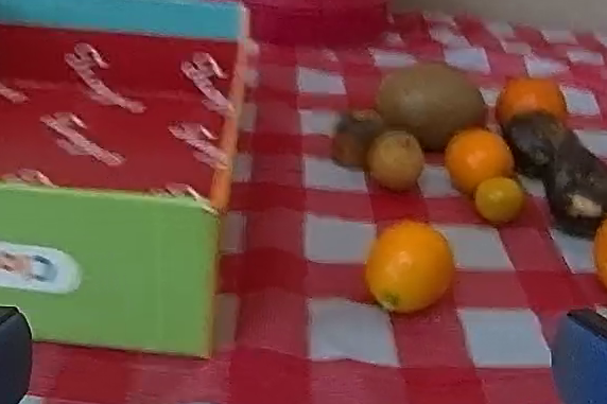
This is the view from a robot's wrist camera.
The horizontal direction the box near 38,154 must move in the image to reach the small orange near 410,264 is right.
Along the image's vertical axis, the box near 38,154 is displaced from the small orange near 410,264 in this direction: up.
